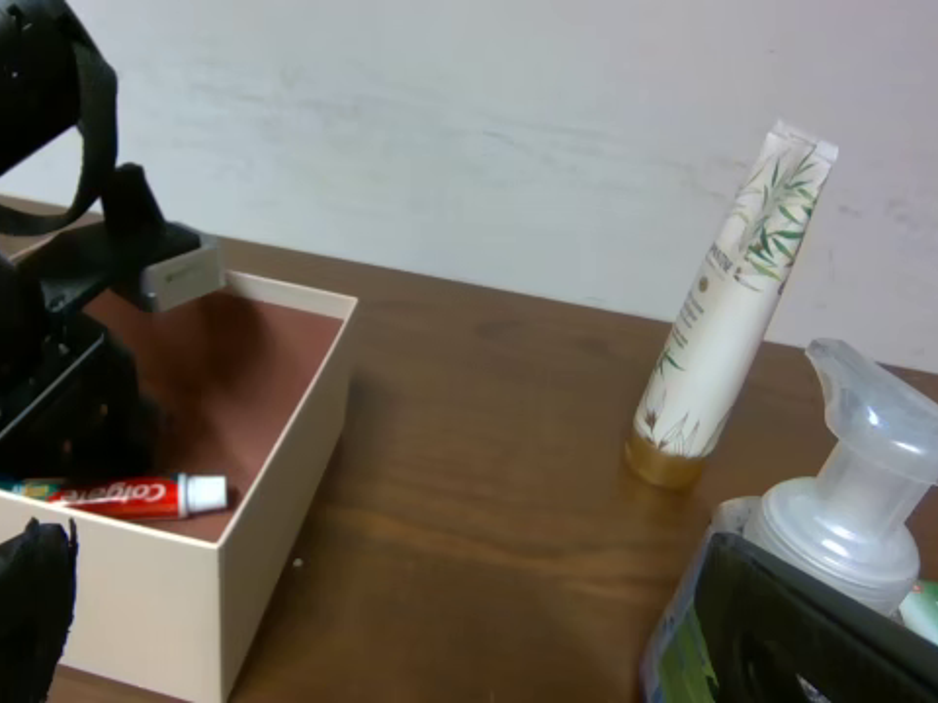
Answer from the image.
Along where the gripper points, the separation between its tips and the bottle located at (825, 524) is 7.5 cm.
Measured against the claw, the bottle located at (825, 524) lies right.
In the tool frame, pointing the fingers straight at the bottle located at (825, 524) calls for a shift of 12.9 cm to the right and 5.2 cm down.
